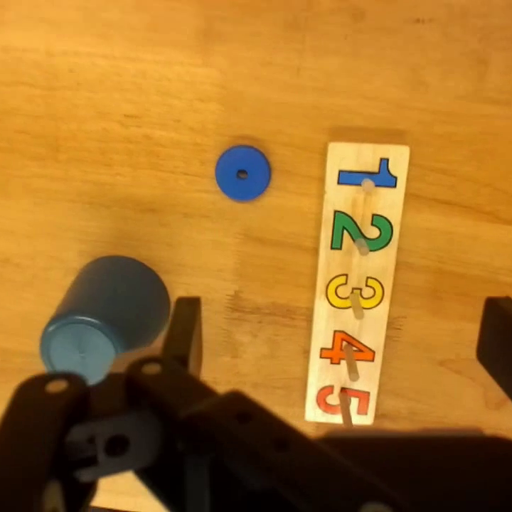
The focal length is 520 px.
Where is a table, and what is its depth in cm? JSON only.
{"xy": [8, 143], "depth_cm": 37.3}
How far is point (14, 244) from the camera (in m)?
0.397
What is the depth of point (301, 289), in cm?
39.1
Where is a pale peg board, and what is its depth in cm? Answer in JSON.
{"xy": [356, 266], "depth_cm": 37.8}
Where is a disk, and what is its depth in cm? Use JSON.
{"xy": [242, 188], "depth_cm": 36.7}
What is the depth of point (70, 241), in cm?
39.3
